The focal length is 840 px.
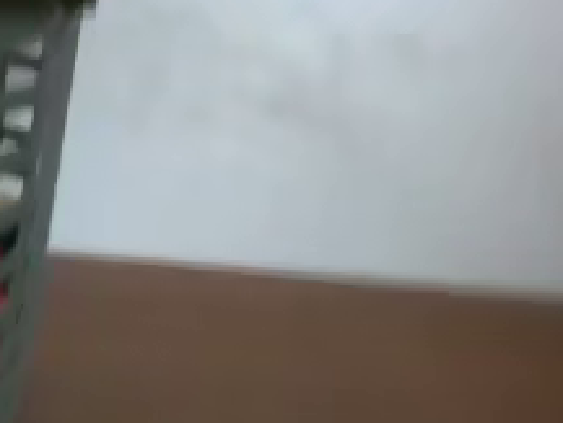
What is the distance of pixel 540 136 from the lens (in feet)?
2.173

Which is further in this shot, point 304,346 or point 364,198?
point 364,198

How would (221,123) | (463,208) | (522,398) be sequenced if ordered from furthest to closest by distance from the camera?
1. (463,208)
2. (221,123)
3. (522,398)

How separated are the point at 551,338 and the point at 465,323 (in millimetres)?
59

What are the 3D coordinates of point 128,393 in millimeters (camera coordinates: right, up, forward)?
(-92, -108, 501)

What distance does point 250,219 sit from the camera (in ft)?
2.160

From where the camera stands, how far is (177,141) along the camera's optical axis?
624mm

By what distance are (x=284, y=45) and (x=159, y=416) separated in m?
0.275

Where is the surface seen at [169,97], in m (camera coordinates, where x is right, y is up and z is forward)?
(-0.082, 0.084, 0.610)

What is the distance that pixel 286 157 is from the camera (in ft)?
2.106

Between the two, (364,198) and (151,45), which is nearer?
(151,45)

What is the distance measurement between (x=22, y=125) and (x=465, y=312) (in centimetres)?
45.7

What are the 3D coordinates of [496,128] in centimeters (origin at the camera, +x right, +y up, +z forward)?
(15.2, 6.2, 65.5)

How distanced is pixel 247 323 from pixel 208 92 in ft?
0.548

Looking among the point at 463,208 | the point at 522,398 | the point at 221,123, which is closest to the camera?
the point at 522,398

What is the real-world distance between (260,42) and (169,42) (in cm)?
6.4

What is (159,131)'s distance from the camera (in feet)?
2.033

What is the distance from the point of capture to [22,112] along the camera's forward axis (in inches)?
11.32

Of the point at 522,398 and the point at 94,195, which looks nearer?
the point at 522,398

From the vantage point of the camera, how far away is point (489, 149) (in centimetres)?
66.1

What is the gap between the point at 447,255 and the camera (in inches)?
27.30

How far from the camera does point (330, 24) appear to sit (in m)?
0.606

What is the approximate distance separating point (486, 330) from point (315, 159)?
171 millimetres
